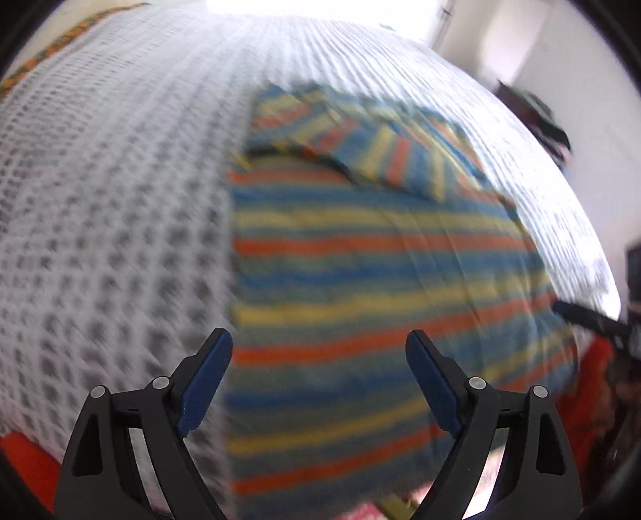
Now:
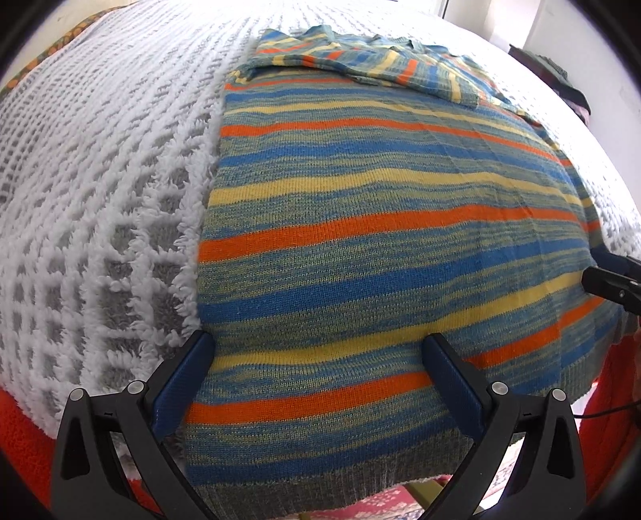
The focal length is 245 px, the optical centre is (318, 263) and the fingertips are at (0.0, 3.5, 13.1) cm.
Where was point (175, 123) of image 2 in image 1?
[183, 214]
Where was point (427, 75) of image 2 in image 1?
[415, 166]
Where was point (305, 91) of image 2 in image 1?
[305, 193]
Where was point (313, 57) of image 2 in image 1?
[312, 147]
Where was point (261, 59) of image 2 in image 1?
[262, 140]
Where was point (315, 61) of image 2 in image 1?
[314, 153]
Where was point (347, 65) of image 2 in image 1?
[343, 158]
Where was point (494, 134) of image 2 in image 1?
[465, 235]
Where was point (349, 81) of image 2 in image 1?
[345, 180]
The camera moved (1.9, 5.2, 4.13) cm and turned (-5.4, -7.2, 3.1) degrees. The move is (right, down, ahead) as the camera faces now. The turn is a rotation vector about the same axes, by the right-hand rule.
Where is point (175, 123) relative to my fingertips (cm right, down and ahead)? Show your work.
Same point in image 1: (183, 214)
Lens distortion: too large to triangulate
Depth ≈ 13.7 cm
Right of the camera ≈ -10.6 cm
Down from the camera ≈ -10.3 cm
From the fingertips = (right, down, depth) - fingertips = (-10.6, -10.3, 13.7) - (0.0, 3.5, 13.1) = (-10.6, -13.8, 0.6) cm
Would closing now pinch that exact spot? no
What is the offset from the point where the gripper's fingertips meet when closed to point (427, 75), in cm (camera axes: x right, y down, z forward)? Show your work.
Same point in image 1: (415, 166)
Lens distortion: too large to triangulate
Depth ≈ 18.2 cm
Right of the camera ≈ 11.5 cm
Down from the camera ≈ -19.7 cm
From the fingertips = (right, down, depth) - fingertips = (11.5, -19.7, 18.2) - (0.0, 3.5, 13.1) = (11.5, -23.2, 5.1) cm
Would closing now pinch that exact spot? no
